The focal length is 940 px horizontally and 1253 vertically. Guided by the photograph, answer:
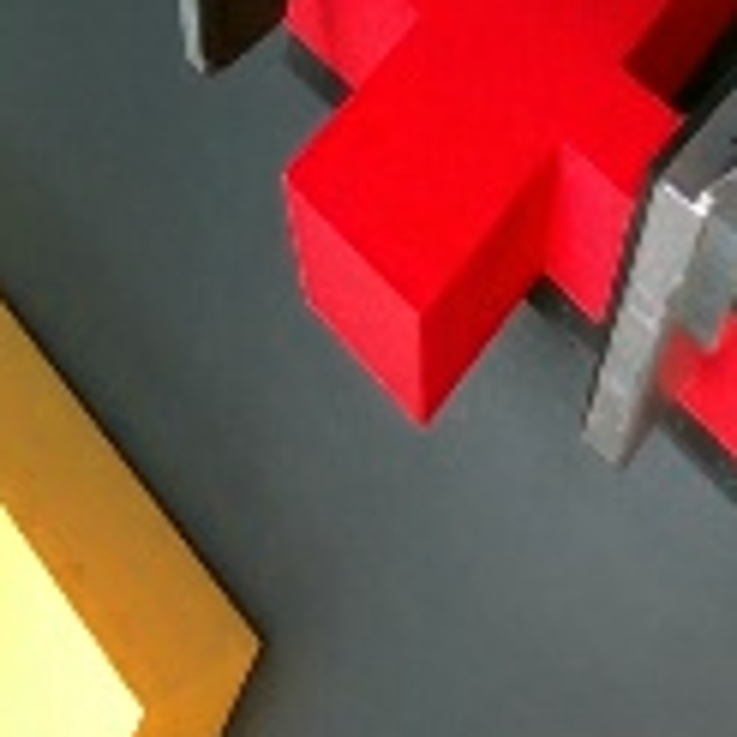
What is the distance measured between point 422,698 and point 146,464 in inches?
4.10

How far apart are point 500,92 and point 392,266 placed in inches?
1.18

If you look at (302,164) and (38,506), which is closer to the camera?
(302,164)

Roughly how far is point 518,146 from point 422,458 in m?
0.107

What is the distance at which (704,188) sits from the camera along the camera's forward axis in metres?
0.120

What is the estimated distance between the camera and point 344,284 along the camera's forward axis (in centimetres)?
15.7

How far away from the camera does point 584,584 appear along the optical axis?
0.745ft

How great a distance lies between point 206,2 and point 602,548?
0.427 ft

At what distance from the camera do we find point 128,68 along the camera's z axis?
0.289 metres

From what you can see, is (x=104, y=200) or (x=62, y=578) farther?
(x=104, y=200)

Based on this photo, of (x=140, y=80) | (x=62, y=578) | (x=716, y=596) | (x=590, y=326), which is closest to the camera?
(x=590, y=326)

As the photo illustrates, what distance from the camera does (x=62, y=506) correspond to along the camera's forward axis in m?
0.262

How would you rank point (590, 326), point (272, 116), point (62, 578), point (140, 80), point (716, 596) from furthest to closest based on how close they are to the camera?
point (140, 80), point (272, 116), point (62, 578), point (716, 596), point (590, 326)

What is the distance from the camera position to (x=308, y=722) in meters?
0.268

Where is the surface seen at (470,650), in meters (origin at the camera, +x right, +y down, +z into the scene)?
(0.026, 0.055, 0.242)

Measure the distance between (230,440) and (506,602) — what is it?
0.295 feet

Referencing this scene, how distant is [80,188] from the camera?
0.302 m

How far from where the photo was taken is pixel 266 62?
26.4 centimetres

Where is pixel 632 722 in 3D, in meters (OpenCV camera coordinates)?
(0.063, 0.063, 0.223)

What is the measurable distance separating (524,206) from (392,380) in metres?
0.033

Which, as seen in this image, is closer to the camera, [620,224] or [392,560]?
[620,224]

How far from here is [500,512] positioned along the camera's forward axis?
236 millimetres

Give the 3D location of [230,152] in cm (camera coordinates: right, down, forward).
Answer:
(-4.0, -4.7, 27.2)
